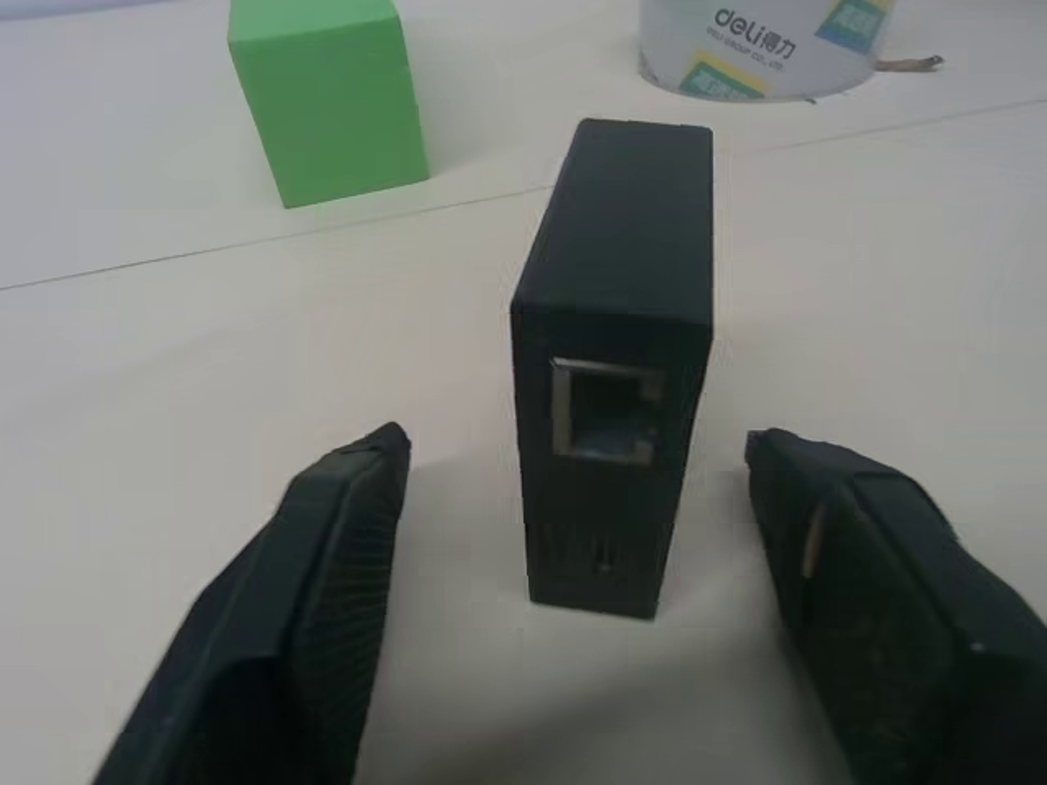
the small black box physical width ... 2.1cm
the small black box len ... 7.6cm
